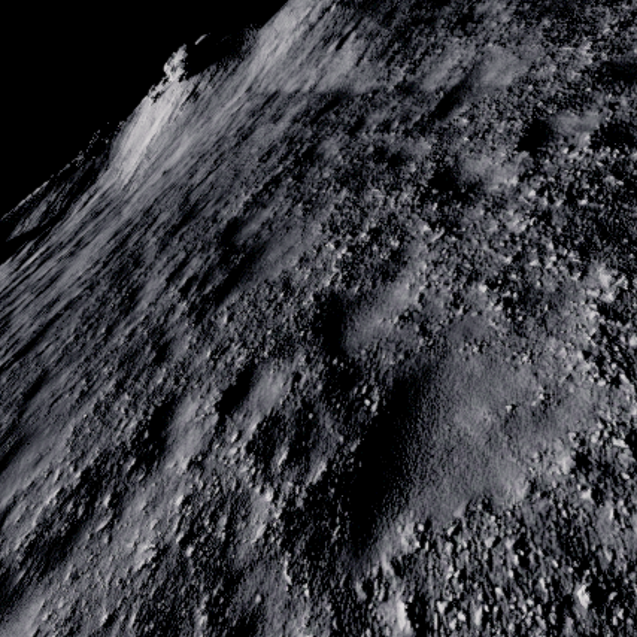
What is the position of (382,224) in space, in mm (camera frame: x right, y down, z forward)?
(747, -1105, 5495)

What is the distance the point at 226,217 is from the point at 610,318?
7.20 metres

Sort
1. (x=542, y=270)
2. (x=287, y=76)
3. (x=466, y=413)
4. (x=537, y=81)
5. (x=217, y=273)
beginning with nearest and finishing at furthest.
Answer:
(x=466, y=413) → (x=542, y=270) → (x=537, y=81) → (x=217, y=273) → (x=287, y=76)

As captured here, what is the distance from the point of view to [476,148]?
5543 mm

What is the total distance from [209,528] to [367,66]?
10283 mm

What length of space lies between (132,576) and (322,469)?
1.74 m

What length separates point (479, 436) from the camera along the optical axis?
2920 millimetres

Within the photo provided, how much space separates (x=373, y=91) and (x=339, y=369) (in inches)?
292

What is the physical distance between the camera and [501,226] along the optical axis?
13.9 ft

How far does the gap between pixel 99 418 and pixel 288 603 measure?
13.2 feet

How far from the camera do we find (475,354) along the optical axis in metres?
3.38

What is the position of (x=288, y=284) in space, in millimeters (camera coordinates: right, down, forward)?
(-357, -426, 5738)

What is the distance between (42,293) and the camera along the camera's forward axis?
1318 cm

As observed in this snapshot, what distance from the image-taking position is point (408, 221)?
17.1 feet

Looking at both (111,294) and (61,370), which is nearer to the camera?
(61,370)

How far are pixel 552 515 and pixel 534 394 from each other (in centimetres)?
74

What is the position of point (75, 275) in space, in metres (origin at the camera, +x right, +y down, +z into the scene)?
(-6.29, -1.15, 12.45)

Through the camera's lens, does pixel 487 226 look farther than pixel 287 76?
No

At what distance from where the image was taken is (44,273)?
15.6 meters

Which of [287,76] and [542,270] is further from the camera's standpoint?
[287,76]

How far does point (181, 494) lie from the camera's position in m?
4.10

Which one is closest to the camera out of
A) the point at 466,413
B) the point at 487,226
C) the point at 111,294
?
the point at 466,413

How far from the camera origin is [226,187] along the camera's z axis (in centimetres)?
1026
